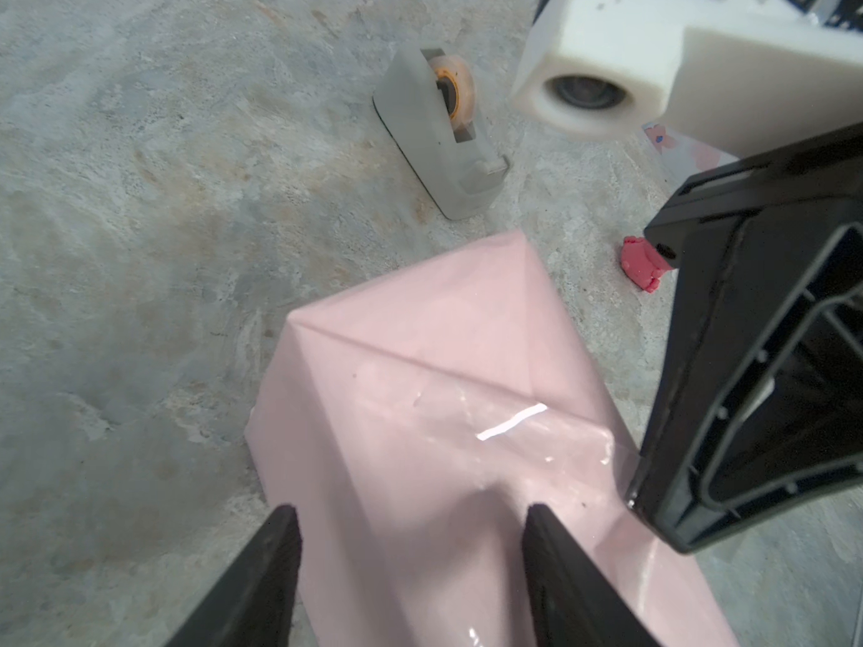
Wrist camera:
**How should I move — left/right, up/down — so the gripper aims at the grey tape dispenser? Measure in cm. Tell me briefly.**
1.3 cm right and 3.8 cm up, roughly.

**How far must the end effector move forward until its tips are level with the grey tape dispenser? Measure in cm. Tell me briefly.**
Close to 24.0 cm.

